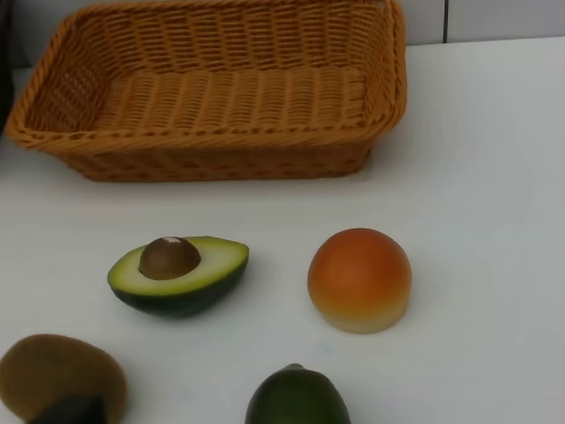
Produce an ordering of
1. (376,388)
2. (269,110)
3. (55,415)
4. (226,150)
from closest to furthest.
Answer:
(55,415) < (376,388) < (226,150) < (269,110)

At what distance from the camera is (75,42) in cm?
64.6

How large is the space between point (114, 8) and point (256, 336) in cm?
35.0

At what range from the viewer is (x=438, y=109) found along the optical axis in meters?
0.612

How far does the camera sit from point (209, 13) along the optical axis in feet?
2.131

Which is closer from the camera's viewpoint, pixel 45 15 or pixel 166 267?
pixel 166 267

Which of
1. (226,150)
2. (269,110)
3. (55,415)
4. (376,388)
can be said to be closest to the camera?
(55,415)

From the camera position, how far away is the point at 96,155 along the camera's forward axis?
53.8cm

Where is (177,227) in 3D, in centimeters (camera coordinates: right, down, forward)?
(-7.9, 1.2, 54.2)

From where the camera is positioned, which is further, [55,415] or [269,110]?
[269,110]

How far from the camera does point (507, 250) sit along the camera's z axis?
492 mm

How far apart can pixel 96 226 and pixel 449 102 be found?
0.312 metres

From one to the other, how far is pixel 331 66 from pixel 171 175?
203 millimetres

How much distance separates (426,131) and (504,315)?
0.639 ft

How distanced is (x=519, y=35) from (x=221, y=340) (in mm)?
427

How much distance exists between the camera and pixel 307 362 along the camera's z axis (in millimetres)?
443

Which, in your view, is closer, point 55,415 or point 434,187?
point 55,415

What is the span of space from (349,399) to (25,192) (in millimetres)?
322

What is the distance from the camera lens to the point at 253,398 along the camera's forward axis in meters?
0.380

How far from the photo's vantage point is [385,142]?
0.588 meters

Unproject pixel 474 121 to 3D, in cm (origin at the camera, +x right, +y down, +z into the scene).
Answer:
(16.1, -7.6, 59.5)

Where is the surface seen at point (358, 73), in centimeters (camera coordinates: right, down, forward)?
(7.0, -12.8, 66.2)

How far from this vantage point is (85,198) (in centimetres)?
57.5
